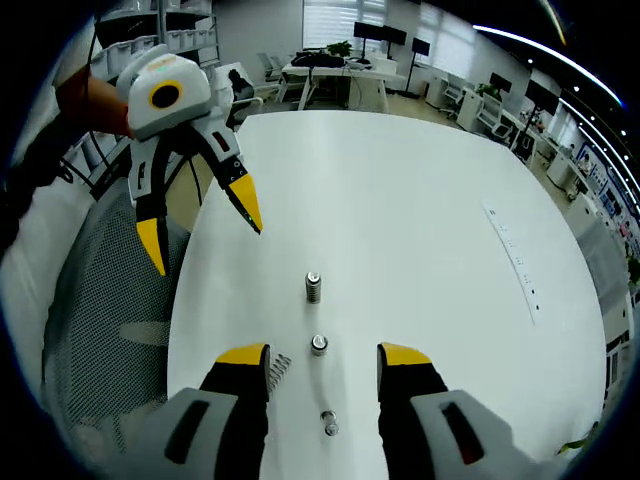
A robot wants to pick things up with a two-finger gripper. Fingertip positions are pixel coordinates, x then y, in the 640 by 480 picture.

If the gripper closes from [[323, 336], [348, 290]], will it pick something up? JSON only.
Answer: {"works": false, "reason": "misses"}

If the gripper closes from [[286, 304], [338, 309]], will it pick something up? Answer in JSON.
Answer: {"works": false, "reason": "slips"}

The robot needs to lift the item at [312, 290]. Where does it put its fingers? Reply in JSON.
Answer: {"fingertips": [[302, 312], [323, 268]]}

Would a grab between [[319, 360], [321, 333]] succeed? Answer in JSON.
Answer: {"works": true}

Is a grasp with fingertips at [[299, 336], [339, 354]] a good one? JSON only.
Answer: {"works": true}

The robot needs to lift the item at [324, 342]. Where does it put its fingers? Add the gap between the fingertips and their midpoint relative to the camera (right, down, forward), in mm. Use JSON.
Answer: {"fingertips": [[318, 361], [320, 331]], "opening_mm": 32, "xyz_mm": [-5, 97, 191]}

